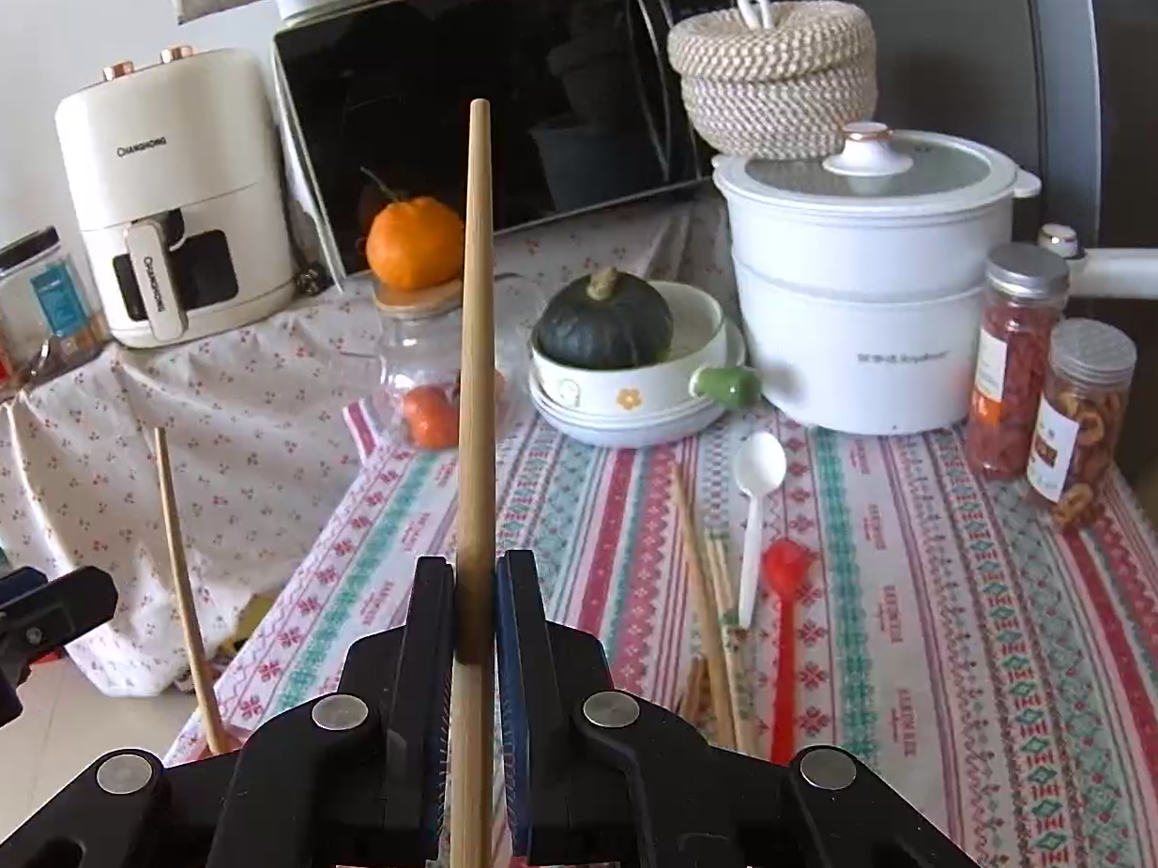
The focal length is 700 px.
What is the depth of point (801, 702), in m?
0.29
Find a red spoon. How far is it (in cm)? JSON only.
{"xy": [784, 565], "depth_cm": 37.0}
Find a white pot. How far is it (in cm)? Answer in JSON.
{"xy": [861, 251], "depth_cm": 37.4}
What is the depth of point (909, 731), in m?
0.26
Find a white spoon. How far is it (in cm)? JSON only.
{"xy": [763, 459], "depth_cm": 44.6}
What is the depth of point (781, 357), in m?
0.47
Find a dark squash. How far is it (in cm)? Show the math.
Pixel: (606, 319)
Edge pixels: (540, 318), (672, 318)
Size in the image = 672 − 540 = 132 px
Real size ≈ 10.0 cm
Distance from the camera = focal length × real size ÷ size in the image = 700 × 10.0 ÷ 132 = 53.0 cm
